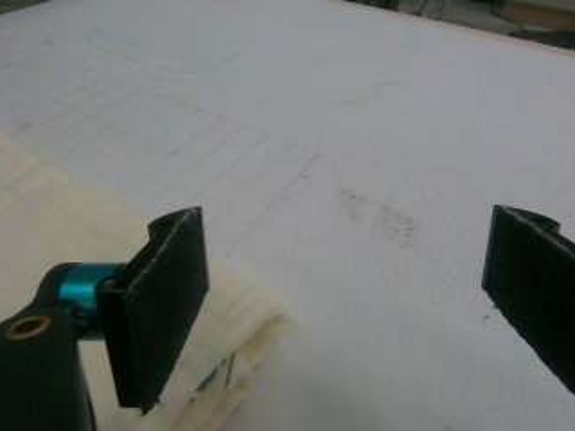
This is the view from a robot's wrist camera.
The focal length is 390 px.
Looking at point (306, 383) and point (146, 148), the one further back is point (146, 148).
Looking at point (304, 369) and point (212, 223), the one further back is point (212, 223).
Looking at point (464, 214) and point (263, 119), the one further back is point (263, 119).
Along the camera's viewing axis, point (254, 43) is 0.366 m out.
